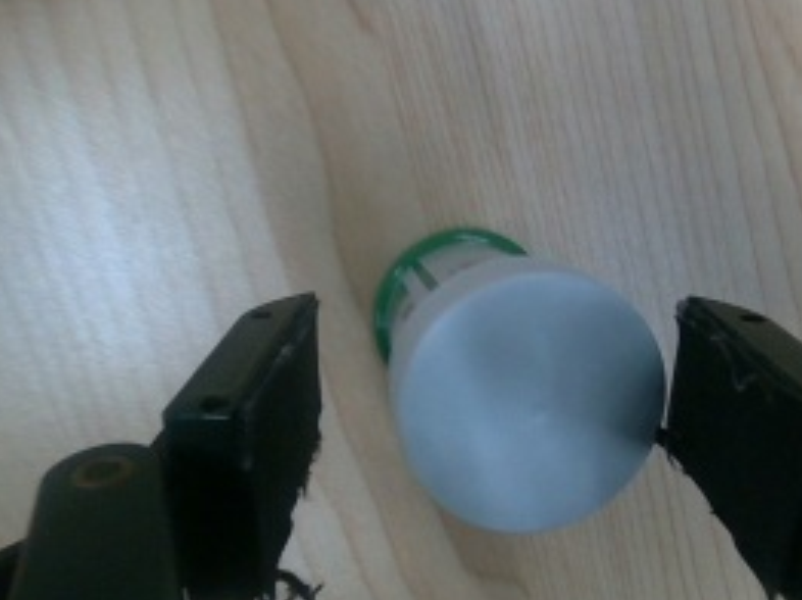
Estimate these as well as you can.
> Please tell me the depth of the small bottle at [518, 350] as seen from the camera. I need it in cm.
roughly 9.4 cm
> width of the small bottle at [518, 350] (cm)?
roughly 3.9 cm
